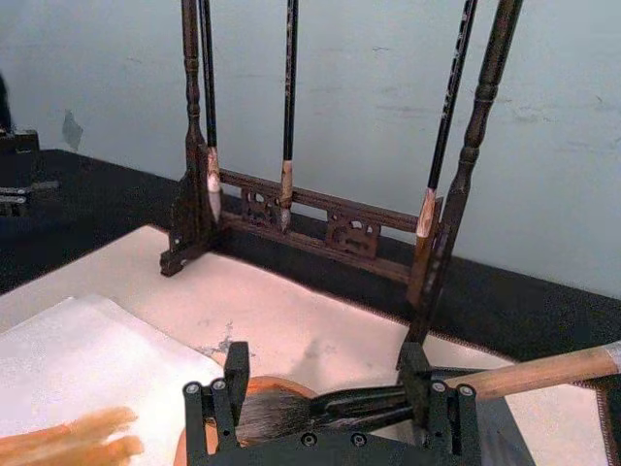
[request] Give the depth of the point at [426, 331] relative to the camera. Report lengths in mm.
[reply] 308 mm
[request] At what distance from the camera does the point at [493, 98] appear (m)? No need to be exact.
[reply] 0.24 m
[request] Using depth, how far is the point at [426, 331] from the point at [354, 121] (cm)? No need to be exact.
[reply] 26 cm
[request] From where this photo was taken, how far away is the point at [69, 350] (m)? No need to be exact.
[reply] 0.30 m
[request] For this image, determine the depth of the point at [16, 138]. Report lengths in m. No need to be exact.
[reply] 0.34 m
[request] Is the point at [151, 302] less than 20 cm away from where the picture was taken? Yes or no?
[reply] no
